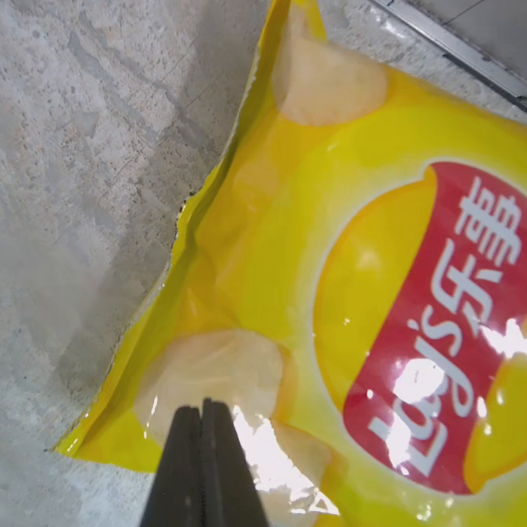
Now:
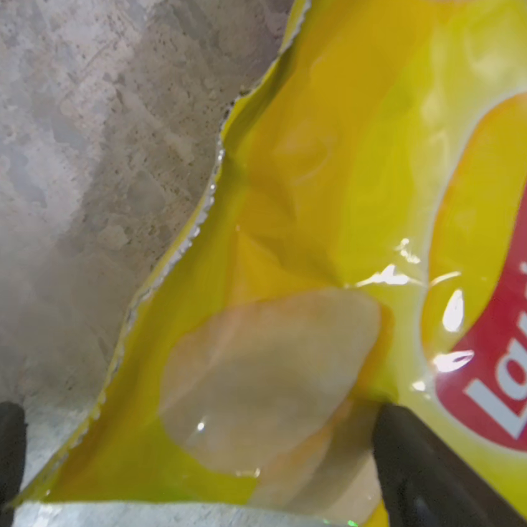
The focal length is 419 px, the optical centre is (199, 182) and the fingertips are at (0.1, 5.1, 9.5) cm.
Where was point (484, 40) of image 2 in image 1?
[365, 148]
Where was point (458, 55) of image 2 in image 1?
[338, 162]
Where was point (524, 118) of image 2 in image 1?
[408, 206]
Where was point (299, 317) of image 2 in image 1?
[215, 348]
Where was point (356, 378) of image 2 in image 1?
[274, 401]
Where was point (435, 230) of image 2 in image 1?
[318, 291]
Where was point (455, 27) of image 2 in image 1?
[336, 142]
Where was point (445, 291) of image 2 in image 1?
[335, 339]
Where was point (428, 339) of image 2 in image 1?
[328, 376]
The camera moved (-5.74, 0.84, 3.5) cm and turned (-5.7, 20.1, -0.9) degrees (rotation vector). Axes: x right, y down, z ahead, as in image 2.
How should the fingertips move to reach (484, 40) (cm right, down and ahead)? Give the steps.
Same point in image 1: (365, 148)
Lens distortion: small
Without the rotation = (365, 148) rotated by (5.7, -20.1, 0.9) degrees = (212, 110)
Disparity in x = 212 − 484 = -272 px
Pixels from centre = 212 − 199 = 13 px
Depth = (focal length × move right − pixels from centre × move ahead) / disparity = (419 × (-5.74) − 13 × 3.5) / (-272) = (-2405.06 − 45.5) / (-272) = -2450.56 / (-272) = 9.0 cm
Right of the camera ≈ 6.2 cm
Down from the camera ≈ -2.9 cm
Offset = (right, down, depth) − fingertips = (6.2, -2.9, 9.0) − (0.1, 5.1, 9.5) = (6.1, -8.0, -0.5) cm
Is that point where the fingertips would close? no
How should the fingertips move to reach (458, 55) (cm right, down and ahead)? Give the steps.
Same point in image 1: (338, 162)
Lens distortion: small
Without the rotation = (338, 162) rotated by (5.7, -20.1, 0.9) degrees = (187, 123)
Disparity in x = 187 − 458 = -271 px
Pixels from centre = 187 − 199 = -12 px
Depth = (focal length × move right − pixels from centre × move ahead) / disparity = (419 × (-5.74) − (-12) × 3.5) / (-271) = (-2405.06 − (-42)) / (-271) = -2363.06 / (-271) = 8.7 cm
Right of the camera ≈ 5.4 cm
Down from the camera ≈ -2.5 cm
Offset = (right, down, depth) − fingertips = (5.4, -2.5, 8.7) − (0.1, 5.1, 9.5) = (5.3, -7.6, -0.8) cm
Is that point where the fingertips would close? no
